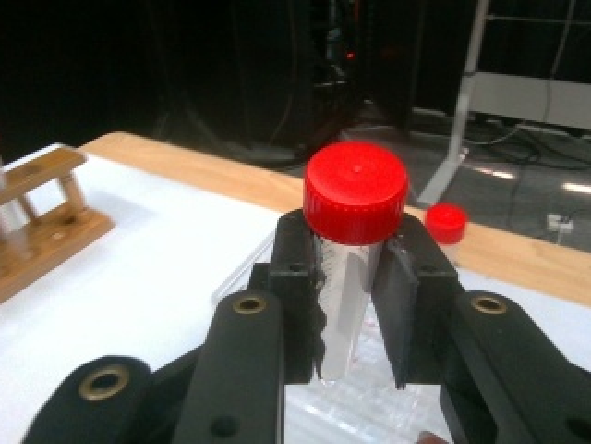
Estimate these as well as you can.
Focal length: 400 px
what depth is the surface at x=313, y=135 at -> about 171.1cm
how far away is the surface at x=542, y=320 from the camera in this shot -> about 29.7cm
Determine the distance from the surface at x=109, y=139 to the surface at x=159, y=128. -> about 101.4cm
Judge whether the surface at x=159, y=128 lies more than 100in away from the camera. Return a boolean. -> false
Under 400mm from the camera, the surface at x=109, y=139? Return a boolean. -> false
